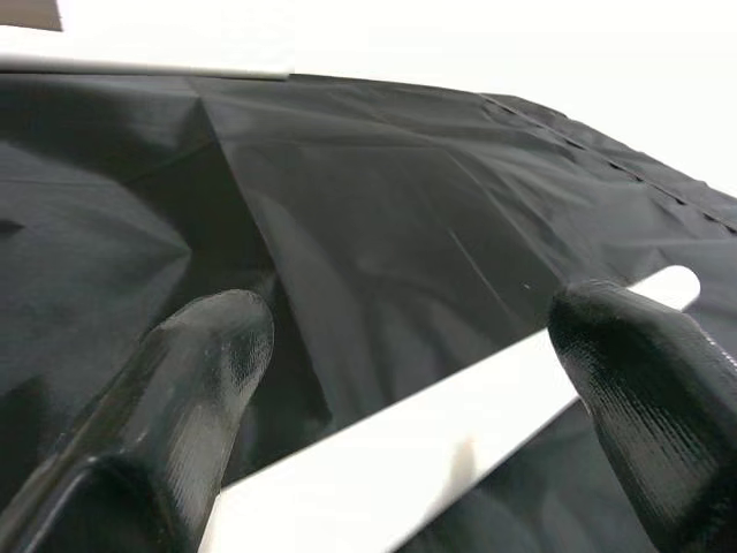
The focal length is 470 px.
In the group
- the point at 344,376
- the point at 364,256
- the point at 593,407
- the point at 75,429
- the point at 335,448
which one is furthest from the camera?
the point at 364,256

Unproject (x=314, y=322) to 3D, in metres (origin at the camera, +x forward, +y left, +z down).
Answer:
(0.215, 0.025, 0.020)

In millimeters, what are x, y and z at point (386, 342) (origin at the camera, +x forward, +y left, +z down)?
(221, -7, 31)

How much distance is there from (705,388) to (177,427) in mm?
71

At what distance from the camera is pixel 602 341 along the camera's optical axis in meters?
0.079

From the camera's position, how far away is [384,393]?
191 mm

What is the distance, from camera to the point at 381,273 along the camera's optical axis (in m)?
0.262

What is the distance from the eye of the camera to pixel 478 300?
0.867 feet

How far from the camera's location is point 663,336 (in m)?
0.068

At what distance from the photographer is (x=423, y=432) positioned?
0.145m

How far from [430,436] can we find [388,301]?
4.26 inches

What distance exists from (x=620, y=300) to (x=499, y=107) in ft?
2.250

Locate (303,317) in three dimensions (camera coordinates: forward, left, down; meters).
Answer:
(0.215, 0.031, 0.018)

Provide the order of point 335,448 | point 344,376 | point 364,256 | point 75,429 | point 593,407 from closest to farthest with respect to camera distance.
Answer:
point 75,429, point 593,407, point 335,448, point 344,376, point 364,256

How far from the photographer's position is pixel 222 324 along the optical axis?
0.253 ft

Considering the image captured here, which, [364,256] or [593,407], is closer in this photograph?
[593,407]

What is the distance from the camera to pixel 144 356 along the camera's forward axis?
67 millimetres

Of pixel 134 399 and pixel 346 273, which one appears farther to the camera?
pixel 346 273

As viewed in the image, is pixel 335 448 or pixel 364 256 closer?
pixel 335 448

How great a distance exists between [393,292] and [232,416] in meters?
0.171

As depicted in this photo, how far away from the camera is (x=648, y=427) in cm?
7.1

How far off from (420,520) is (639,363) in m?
0.084

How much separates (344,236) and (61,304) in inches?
5.77
